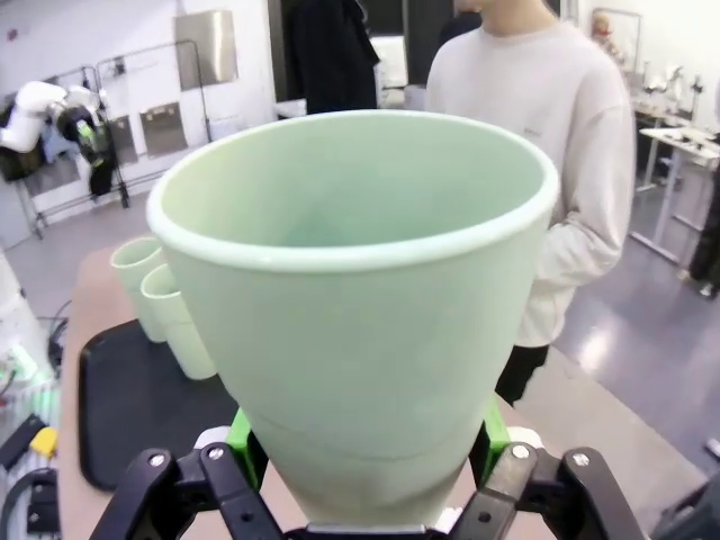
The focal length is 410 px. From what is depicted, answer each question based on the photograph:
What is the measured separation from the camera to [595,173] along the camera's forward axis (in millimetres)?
507

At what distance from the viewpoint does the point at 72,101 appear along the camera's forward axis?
2.417ft

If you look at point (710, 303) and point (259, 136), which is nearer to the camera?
point (259, 136)

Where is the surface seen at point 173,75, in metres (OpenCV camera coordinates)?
(-1.861, -2.057, 3.394)

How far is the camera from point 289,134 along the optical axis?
4.15 inches

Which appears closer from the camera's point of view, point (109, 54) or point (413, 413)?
point (413, 413)

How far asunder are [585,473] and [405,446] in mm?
47

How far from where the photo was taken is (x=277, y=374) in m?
0.07

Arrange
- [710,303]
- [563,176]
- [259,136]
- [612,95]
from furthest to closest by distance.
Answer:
1. [710,303]
2. [563,176]
3. [612,95]
4. [259,136]

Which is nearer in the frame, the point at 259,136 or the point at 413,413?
the point at 413,413

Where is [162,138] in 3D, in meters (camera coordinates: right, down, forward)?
(-2.021, -1.467, 3.640)

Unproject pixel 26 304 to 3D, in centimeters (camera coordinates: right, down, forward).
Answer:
(-78.2, 4.9, 72.4)

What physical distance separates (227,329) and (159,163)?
438.8cm

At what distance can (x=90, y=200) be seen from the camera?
3587 millimetres

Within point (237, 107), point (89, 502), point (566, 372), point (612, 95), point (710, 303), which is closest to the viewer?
point (89, 502)

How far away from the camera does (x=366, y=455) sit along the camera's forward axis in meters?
0.08

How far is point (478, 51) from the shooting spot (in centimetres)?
58.3

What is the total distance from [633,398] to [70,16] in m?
5.11

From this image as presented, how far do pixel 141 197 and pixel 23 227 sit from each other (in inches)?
53.96

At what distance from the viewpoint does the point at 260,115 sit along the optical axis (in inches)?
160.59

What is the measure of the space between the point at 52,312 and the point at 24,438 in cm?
212.7

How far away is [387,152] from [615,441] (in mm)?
1709

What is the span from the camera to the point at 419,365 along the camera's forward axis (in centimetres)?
6.4
